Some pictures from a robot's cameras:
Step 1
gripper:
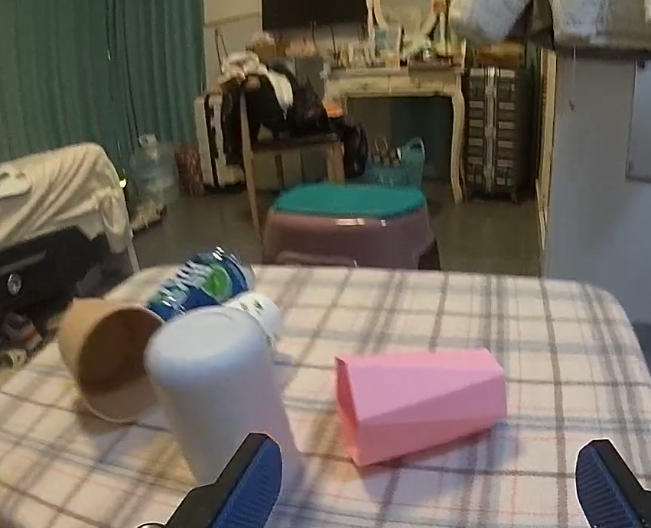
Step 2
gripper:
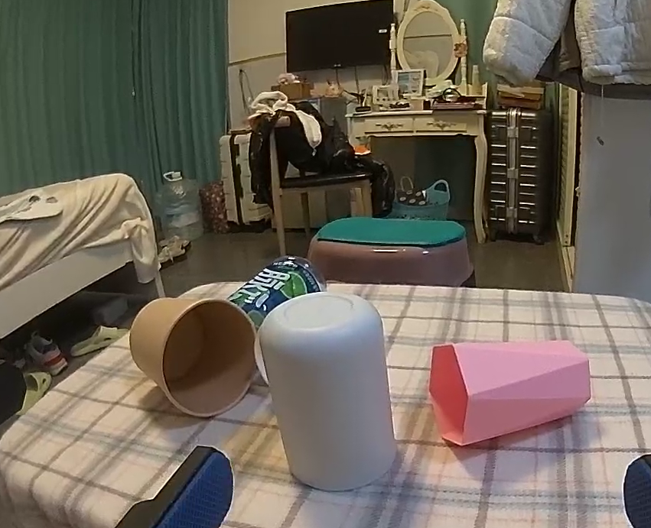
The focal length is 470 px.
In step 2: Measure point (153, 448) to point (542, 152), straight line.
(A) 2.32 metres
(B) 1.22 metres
(A)
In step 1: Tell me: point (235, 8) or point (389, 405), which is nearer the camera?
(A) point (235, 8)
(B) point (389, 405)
(B)
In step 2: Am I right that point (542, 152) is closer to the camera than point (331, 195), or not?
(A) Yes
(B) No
(A)
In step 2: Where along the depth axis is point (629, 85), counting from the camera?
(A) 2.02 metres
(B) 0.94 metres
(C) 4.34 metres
(B)
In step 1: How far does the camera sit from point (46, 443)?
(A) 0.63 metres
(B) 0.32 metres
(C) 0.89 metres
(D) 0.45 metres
(B)
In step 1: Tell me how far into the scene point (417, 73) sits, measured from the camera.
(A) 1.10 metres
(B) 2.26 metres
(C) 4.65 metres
(B)
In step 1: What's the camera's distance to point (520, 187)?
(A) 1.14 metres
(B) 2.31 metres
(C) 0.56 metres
(B)
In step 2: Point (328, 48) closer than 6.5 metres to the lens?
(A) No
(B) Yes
(B)
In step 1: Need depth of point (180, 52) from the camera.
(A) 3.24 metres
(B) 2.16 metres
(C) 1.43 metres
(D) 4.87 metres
(A)
